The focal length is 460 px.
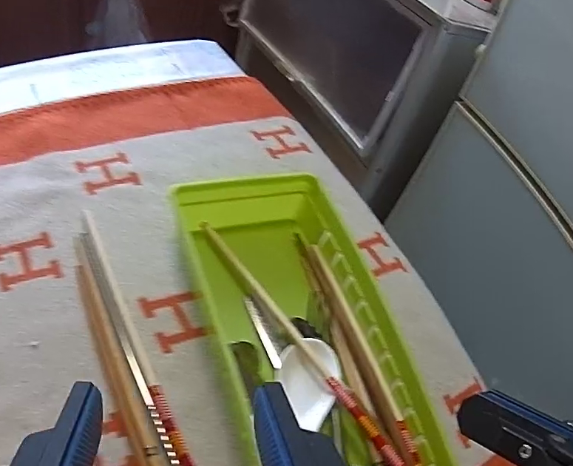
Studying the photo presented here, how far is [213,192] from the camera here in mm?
326

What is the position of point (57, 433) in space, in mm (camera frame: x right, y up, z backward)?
(-48, -44, -82)

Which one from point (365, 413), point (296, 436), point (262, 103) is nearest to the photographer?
point (296, 436)

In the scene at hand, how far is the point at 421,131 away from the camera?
2.629 feet

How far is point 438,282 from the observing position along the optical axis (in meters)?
0.792

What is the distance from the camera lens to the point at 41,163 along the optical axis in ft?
1.131

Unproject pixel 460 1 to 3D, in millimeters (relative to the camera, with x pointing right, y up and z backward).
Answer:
(349, 428, -735)

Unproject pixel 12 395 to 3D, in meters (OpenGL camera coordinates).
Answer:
(-0.162, -0.098, -0.225)

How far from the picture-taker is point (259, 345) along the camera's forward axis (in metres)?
0.298

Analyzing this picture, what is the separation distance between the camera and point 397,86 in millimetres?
752

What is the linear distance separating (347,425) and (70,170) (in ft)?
0.969

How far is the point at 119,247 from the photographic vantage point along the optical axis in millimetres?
317

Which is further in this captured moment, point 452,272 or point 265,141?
point 452,272

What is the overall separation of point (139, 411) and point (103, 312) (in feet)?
0.238

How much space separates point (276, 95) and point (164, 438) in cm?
99.4

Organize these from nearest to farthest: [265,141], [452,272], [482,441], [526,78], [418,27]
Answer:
[482,441]
[265,141]
[526,78]
[418,27]
[452,272]

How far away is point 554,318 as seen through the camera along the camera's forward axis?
57.8 centimetres

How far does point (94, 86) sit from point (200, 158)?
0.526ft

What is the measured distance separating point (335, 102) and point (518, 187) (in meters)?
0.424

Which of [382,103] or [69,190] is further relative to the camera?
[382,103]

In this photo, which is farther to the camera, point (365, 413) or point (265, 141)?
point (265, 141)

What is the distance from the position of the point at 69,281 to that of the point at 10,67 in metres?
0.317

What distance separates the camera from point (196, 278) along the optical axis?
11.01 inches
